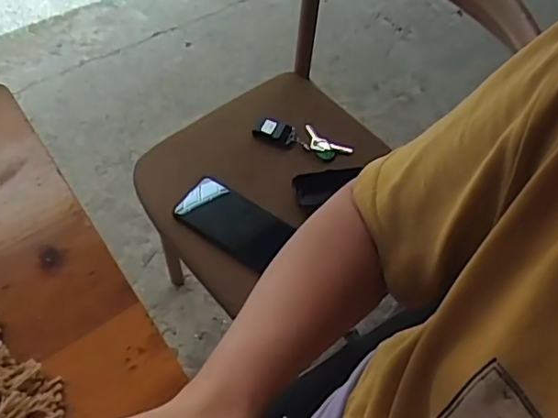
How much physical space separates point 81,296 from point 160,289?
75.6 cm

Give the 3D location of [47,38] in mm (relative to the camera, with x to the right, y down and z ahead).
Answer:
(-620, -456, 1483)

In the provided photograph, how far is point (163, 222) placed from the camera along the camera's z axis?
2.447ft

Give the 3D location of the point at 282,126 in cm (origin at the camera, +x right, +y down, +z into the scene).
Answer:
(0.5, -12.1, 81.3)

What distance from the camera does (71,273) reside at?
381 mm

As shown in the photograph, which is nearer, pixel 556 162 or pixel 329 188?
pixel 556 162

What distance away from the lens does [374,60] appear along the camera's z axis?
4.862 ft

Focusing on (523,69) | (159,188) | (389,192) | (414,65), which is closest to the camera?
(523,69)

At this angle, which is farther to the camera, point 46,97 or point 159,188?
point 46,97

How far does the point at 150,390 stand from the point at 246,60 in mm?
1189

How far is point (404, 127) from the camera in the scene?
55.84 inches

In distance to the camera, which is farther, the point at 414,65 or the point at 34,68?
the point at 414,65

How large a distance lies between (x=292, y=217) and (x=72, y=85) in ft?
2.952

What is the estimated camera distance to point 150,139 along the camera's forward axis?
4.358 ft

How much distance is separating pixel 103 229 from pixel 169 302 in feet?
0.735

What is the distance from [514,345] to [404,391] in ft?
0.323

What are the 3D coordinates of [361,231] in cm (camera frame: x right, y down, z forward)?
(5.4, 1.5, 36.1)

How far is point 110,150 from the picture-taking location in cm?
130.0

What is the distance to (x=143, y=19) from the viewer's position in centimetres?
153.4

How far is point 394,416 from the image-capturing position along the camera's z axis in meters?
0.334

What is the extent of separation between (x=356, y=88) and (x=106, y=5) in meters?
0.750

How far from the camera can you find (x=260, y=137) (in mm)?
813

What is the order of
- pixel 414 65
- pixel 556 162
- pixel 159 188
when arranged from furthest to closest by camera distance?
pixel 414 65 > pixel 159 188 > pixel 556 162
